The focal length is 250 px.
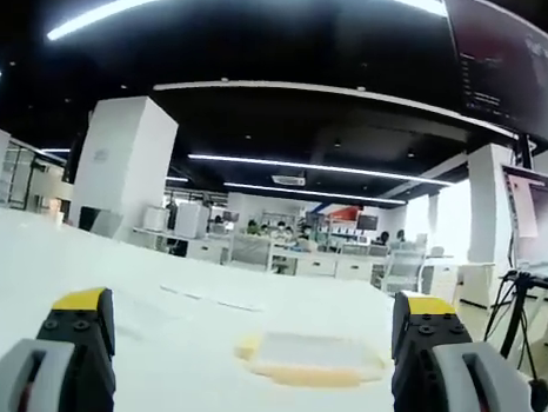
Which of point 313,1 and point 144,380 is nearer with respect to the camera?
point 144,380

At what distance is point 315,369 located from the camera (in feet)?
1.053

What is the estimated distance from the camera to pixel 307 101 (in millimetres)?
3222

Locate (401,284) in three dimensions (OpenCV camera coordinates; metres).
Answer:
(1.392, 0.864, 2.359)

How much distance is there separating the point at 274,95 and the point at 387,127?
5.886 feet

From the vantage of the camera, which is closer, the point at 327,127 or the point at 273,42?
the point at 273,42

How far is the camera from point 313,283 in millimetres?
1061

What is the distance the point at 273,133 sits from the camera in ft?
13.914

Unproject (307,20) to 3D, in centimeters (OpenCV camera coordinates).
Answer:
(36.2, -174.0, 186.8)

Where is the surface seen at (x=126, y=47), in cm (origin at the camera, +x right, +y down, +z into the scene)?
(-174.9, -188.8, 214.4)

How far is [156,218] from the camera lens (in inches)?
110.41

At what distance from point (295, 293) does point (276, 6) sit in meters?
2.290

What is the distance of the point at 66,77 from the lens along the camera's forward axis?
2.404 meters

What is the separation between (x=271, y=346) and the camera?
15.46 inches

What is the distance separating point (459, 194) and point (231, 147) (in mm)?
5231

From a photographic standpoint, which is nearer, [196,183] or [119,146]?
[119,146]

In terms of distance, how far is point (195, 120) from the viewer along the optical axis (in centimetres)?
393.0

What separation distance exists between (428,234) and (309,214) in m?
3.037

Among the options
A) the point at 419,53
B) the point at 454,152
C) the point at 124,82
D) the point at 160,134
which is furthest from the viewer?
the point at 454,152

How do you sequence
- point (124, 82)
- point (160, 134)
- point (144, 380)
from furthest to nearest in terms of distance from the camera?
1. point (160, 134)
2. point (124, 82)
3. point (144, 380)

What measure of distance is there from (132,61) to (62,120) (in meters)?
2.741

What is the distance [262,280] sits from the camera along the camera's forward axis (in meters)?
0.995

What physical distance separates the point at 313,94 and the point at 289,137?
1.307 meters
